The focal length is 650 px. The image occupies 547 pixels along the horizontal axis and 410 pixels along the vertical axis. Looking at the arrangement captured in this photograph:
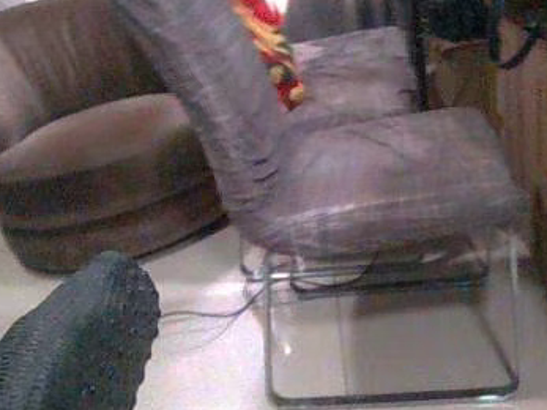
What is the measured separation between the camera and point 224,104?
991 mm

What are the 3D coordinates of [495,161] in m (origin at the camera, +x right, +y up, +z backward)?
(0.356, 0.069, -1.016)

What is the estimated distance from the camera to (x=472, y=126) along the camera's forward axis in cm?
113.8

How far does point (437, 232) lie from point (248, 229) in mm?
295

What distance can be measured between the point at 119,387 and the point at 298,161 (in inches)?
42.87

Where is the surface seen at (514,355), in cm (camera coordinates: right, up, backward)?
(43.8, -27.5, -113.0)

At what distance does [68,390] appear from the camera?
7.0 centimetres

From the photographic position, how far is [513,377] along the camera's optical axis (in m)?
1.087

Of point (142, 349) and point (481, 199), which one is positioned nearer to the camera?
point (142, 349)

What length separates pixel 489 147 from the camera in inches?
41.79

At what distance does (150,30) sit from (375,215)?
0.425 metres

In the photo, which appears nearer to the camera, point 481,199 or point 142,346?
point 142,346

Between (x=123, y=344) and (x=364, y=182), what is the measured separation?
0.974m

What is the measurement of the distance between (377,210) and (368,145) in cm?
21.8

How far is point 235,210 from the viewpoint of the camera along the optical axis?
100.9cm

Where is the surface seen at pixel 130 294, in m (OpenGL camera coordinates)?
(-0.021, -0.013, -0.093)

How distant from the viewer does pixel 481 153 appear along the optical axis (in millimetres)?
1045

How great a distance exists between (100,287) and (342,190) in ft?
3.162

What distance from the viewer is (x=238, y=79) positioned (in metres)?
1.119

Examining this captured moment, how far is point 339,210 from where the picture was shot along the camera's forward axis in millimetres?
992
